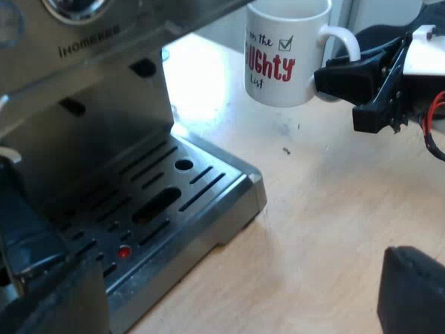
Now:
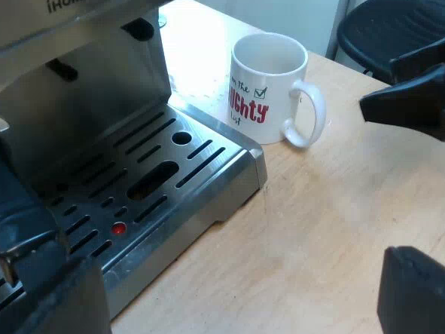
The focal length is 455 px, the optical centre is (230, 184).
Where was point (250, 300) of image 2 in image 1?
[251, 320]
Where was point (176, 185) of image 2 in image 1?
[179, 210]
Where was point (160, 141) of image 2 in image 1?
[163, 168]
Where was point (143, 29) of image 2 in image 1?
[147, 66]
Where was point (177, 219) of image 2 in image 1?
[179, 242]
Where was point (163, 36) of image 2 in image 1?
[165, 70]
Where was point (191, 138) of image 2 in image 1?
[193, 165]
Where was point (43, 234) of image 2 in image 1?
[53, 257]
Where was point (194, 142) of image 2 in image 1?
[196, 168]
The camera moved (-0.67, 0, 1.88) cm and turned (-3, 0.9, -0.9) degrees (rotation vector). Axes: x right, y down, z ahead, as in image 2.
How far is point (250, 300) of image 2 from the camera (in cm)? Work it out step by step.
Same point in image 1: (251, 320)
Lens distortion: small
Corrected for the turn = (251, 320) rotated by (3, -0.9, 0.9) degrees = (242, 295)
Shift in x = 242 - 250 = -8 px, too small to triangulate
Depth by eye: about 38.4 cm
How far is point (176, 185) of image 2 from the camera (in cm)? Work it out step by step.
Same point in image 1: (179, 210)
Lens distortion: small
Corrected for the turn = (179, 210) rotated by (3, -0.9, 0.9) degrees = (172, 185)
Shift in x = 172 - 176 = -4 px, too small to triangulate
Depth by eye: about 39.2 cm
